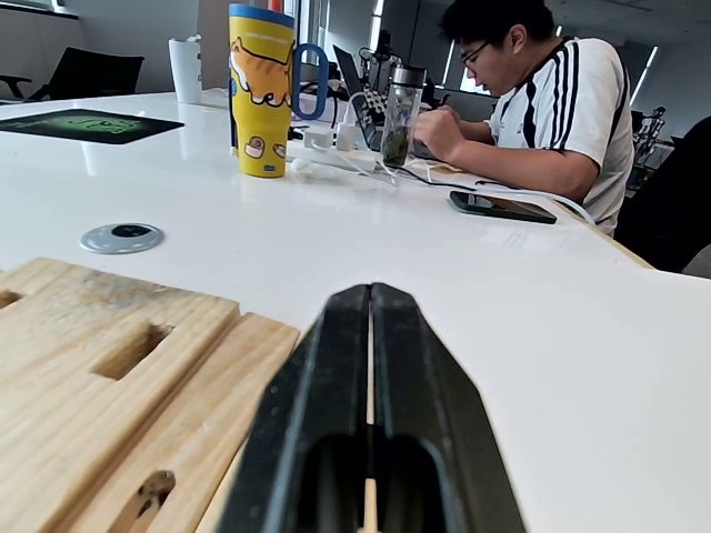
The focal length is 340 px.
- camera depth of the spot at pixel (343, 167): 60.1 centimetres.
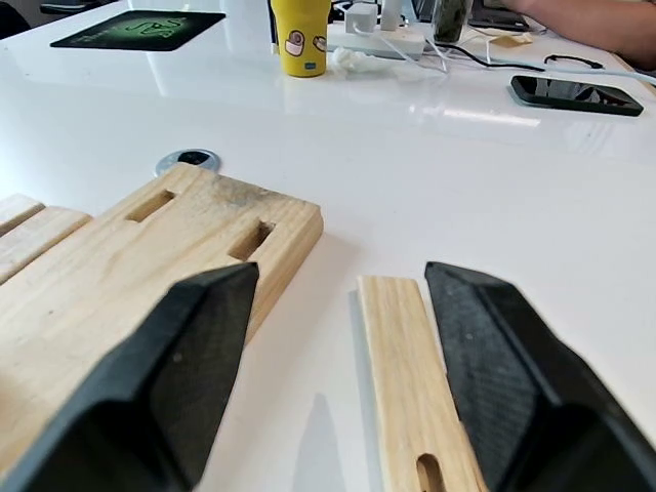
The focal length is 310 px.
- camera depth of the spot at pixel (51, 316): 16.1 centimetres.
